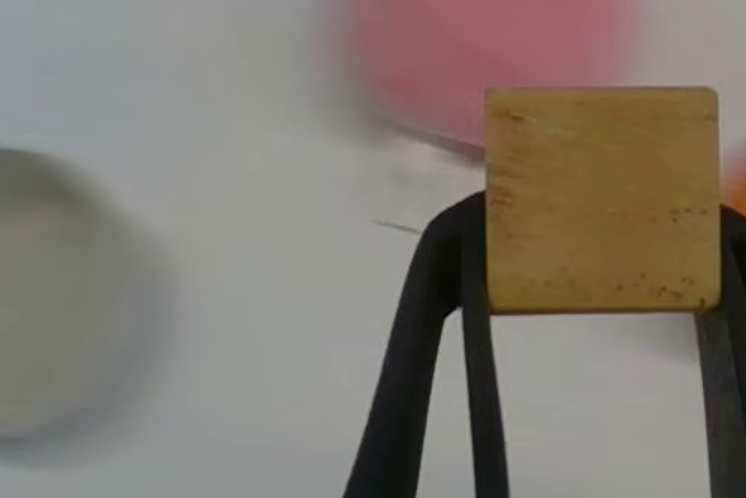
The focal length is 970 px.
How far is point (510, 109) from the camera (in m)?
0.11
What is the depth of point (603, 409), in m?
0.41
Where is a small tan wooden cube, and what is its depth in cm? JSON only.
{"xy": [603, 154], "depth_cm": 11.3}
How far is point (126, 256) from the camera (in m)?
0.44
